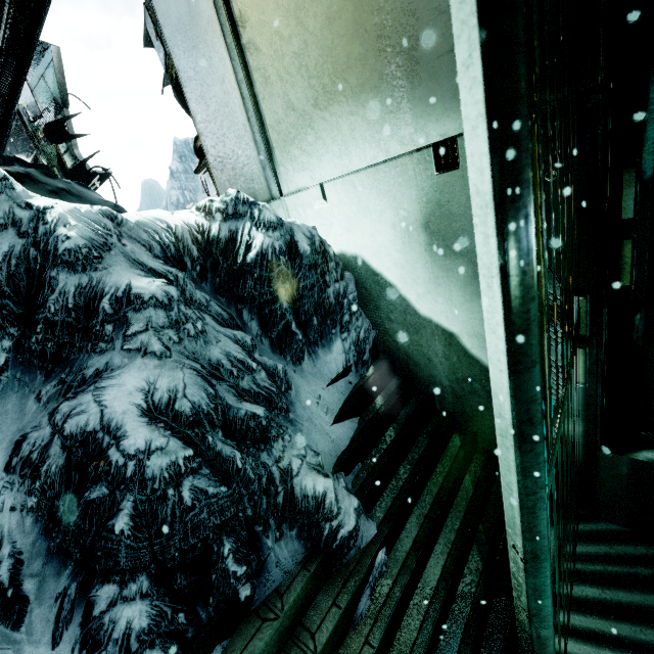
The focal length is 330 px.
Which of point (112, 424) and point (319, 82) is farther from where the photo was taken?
point (319, 82)

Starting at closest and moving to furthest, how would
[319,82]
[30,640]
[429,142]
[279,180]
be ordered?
[30,640] → [429,142] → [319,82] → [279,180]

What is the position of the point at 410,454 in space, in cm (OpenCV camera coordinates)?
(60, 92, 236)

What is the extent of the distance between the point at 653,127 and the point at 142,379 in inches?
94.6

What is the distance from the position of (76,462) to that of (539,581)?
1606 mm

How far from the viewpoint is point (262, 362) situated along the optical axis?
1.86 meters

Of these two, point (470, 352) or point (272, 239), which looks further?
point (470, 352)

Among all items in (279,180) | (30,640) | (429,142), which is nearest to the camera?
(30,640)

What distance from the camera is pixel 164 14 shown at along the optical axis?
3436 millimetres

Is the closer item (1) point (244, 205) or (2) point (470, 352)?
(1) point (244, 205)

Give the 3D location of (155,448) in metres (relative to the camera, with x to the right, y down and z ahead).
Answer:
(-0.60, 0.42, 1.14)

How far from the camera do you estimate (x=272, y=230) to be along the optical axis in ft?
6.56

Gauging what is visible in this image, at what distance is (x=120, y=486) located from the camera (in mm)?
1122

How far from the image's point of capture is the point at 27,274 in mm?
1271

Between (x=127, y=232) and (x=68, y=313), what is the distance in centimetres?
49

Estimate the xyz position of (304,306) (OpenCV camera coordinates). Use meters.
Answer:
(-0.16, -0.15, 2.27)

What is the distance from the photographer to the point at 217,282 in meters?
1.90

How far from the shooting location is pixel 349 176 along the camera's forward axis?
234 cm

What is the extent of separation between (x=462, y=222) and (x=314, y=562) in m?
2.08

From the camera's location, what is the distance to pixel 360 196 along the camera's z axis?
2.36 metres

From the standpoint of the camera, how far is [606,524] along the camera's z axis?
2.20m

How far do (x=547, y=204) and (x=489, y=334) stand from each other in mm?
1356

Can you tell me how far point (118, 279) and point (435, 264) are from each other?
184cm
